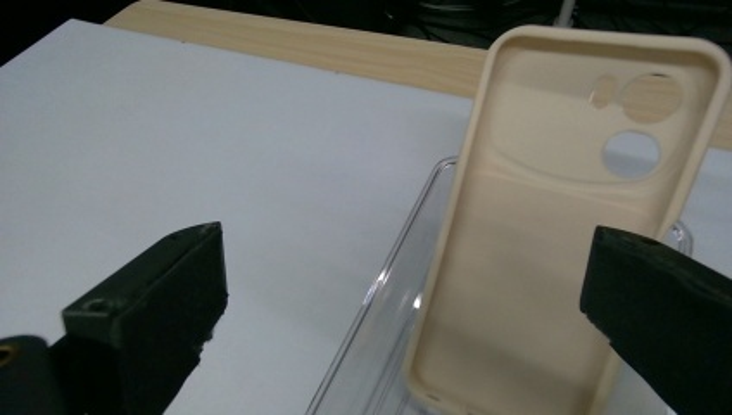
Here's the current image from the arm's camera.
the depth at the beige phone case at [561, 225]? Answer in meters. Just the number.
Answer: 0.16
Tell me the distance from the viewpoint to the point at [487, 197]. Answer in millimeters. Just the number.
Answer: 165
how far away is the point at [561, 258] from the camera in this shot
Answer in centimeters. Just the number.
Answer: 16
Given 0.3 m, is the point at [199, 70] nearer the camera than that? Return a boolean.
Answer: False
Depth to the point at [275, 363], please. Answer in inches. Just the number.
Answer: 8
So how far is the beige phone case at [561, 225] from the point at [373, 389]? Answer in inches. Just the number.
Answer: 5
